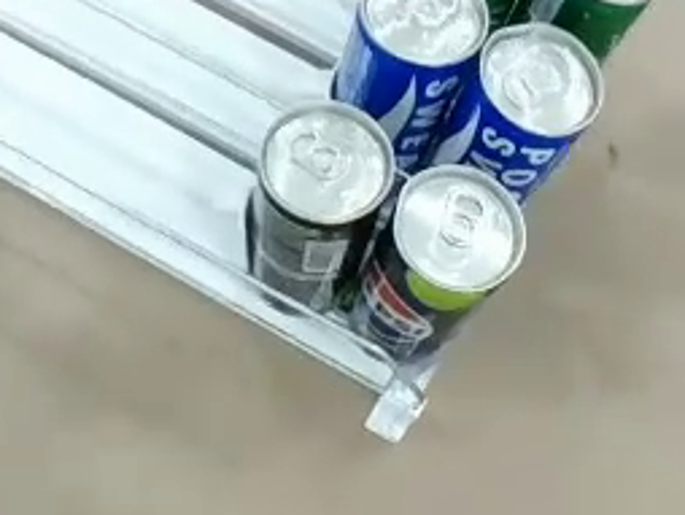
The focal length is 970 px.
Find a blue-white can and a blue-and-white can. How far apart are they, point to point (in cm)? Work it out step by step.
Blue-white can: at (416, 36), depth ≈ 36.1 cm
Blue-and-white can: at (538, 90), depth ≈ 36.5 cm
Gap across the image ≈ 5.1 cm
Depth gap = 36.5 - 36.1 = 0.4 cm
Distance = sqrt(gap across the image^2 + depth gap^2) = sqrt(5.1^2 + 0.4^2) = 5.1 cm
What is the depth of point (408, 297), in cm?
37.6
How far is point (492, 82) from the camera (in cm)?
36.1
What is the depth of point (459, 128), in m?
0.395
